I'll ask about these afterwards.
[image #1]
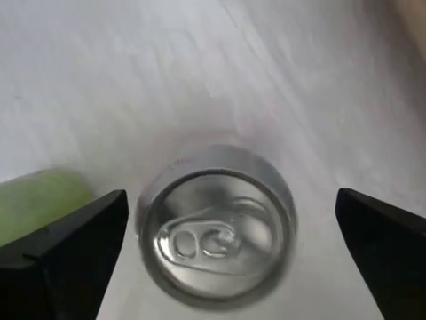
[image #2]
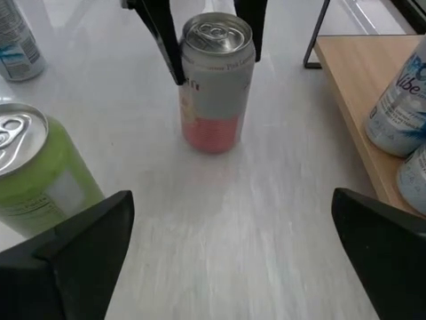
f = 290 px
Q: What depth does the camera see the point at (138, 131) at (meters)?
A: 0.324
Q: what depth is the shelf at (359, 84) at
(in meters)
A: 0.317
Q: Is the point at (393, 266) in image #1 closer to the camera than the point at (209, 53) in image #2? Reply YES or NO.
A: YES
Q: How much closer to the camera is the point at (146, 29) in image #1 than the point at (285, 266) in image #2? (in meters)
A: 0.042
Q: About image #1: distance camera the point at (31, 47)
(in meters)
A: 0.207
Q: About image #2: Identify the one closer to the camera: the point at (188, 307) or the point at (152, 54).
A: point at (188, 307)
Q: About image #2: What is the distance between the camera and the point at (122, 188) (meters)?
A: 0.283
